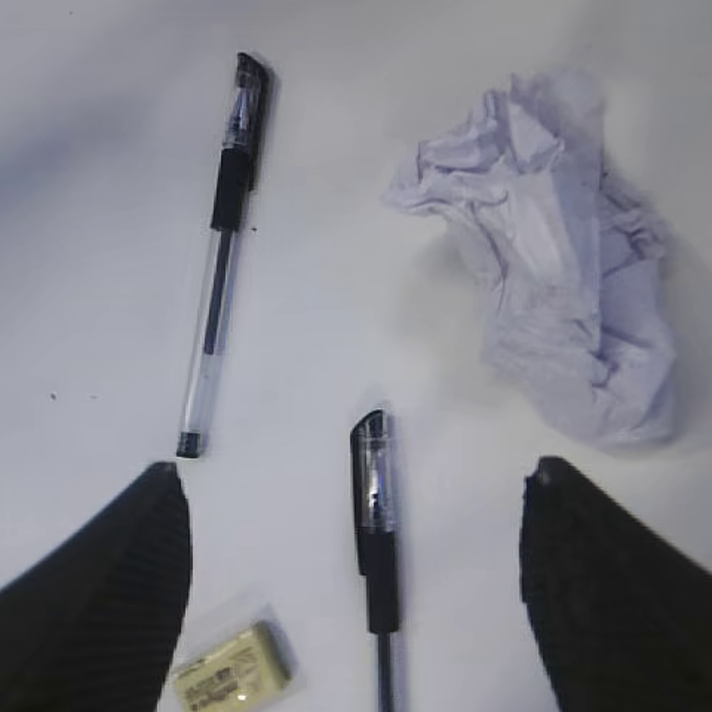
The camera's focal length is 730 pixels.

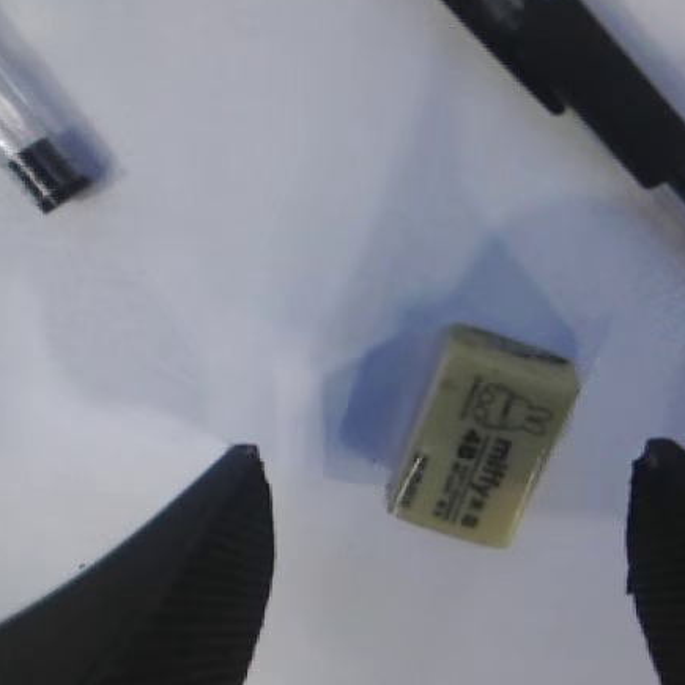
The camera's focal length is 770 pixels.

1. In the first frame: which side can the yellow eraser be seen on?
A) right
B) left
B)
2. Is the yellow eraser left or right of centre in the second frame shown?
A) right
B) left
A)
